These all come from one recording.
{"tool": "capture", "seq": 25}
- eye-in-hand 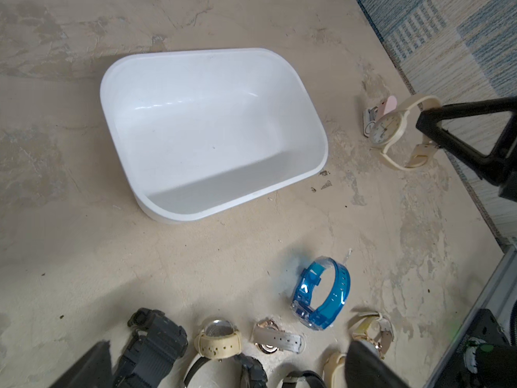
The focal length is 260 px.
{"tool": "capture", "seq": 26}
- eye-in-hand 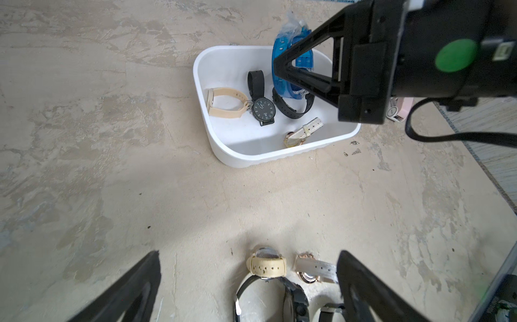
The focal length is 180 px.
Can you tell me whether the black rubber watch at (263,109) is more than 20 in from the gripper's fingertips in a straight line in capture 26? Nope
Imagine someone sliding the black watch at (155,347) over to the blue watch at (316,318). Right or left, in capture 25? right
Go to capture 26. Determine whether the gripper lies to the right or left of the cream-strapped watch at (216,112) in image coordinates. right
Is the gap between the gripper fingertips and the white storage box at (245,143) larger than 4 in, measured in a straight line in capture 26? Yep
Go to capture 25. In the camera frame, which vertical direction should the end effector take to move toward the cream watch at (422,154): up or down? up
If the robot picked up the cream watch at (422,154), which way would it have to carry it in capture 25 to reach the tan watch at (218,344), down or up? down
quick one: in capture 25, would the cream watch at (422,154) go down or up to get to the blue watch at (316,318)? down
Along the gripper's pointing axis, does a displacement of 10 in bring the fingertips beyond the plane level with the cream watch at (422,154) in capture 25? Yep
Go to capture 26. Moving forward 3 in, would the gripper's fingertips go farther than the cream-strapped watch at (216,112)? Nope
